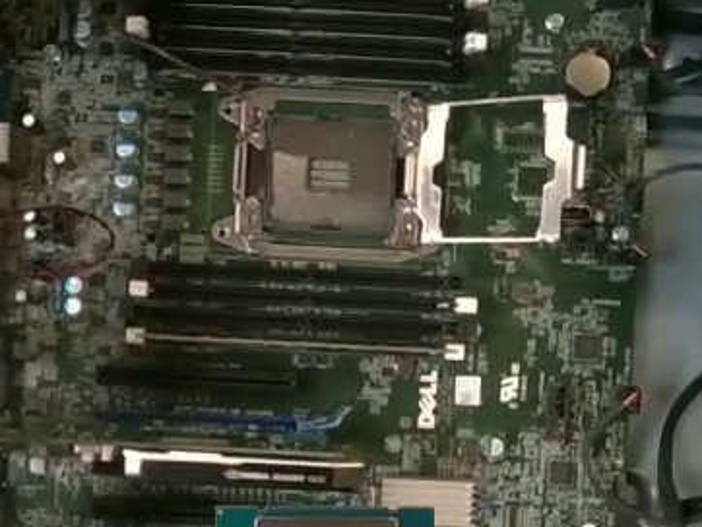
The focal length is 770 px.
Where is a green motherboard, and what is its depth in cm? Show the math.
Location: (245, 326)
Opposite edges: (6, 308), (630, 326)
Apparent size = √((630 − 6)² + (326 − 308)²) = 624 px
Actual size ≈ 28.7 cm
Depth = focal length × actual size / apparent size = 770 × 28.7 / 624 = 35.4 cm
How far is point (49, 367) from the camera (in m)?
0.352
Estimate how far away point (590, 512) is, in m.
0.354
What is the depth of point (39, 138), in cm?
34.7
